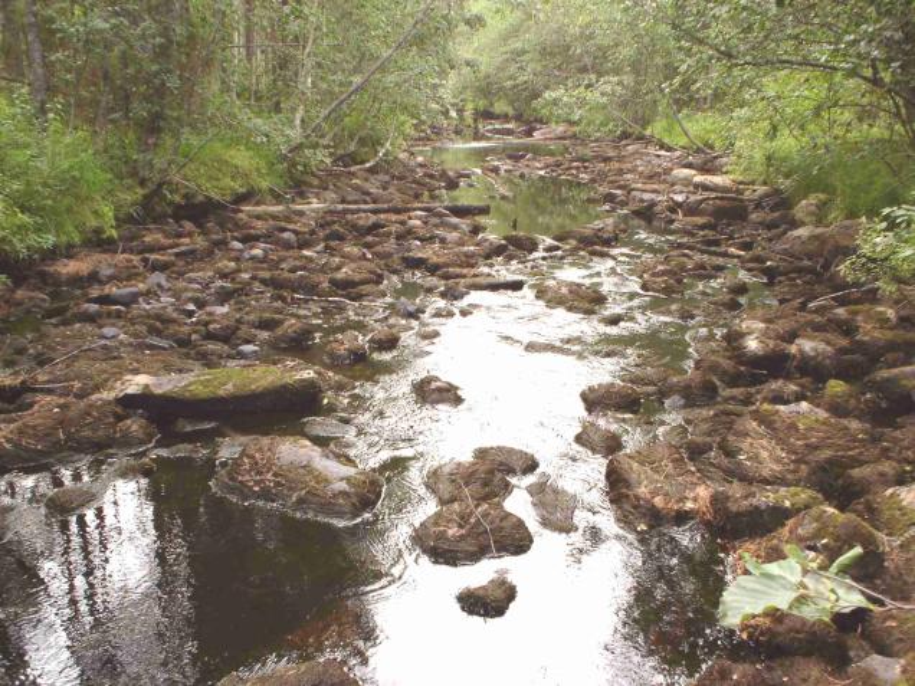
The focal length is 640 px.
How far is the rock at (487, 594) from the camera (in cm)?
370.1
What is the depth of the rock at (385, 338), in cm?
757.4
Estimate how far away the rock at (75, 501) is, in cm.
443.0
